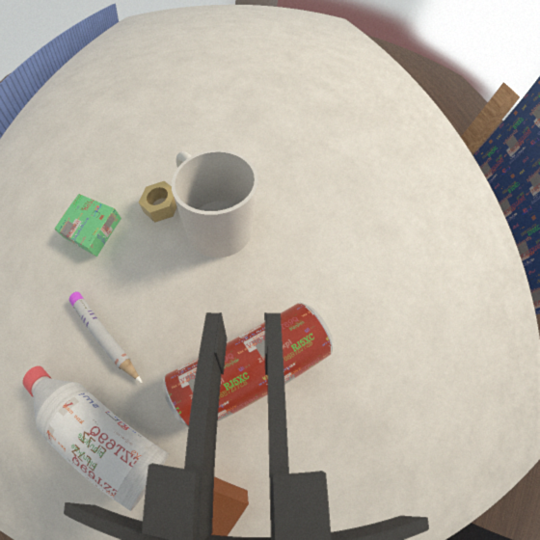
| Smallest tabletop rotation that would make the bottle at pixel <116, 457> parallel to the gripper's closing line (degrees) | 30 |
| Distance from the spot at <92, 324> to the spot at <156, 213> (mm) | 132 |
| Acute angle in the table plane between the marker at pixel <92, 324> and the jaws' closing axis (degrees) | 40 |
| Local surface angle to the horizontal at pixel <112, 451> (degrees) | 38 |
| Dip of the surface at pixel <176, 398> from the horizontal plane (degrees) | 11 |
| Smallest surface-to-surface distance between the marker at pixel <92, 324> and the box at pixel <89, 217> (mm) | 44 |
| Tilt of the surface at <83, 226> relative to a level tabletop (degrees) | 0 |
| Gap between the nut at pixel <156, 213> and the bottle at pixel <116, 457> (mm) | 183 |
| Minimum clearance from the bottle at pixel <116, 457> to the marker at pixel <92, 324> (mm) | 37 |
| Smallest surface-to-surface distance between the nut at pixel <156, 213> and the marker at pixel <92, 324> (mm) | 114 |
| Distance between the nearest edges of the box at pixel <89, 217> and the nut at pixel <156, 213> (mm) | 28 |
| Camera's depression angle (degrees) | 68 |
